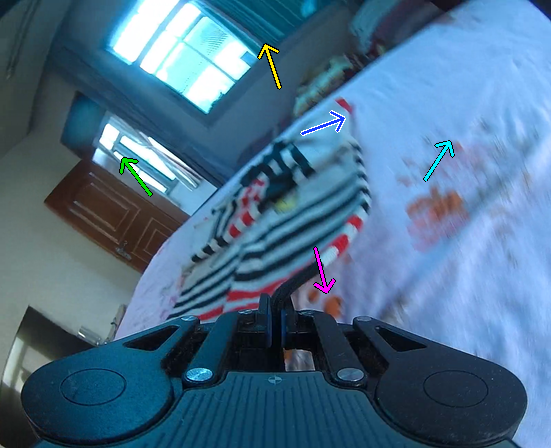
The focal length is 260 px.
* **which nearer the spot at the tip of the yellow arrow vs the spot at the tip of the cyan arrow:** The spot at the tip of the cyan arrow.
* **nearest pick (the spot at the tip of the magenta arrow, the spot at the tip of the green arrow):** The spot at the tip of the magenta arrow.
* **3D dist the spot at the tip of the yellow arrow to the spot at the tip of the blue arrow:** 1.708m.
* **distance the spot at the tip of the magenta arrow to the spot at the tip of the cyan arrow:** 0.218m.
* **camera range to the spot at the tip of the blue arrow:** 0.429m.
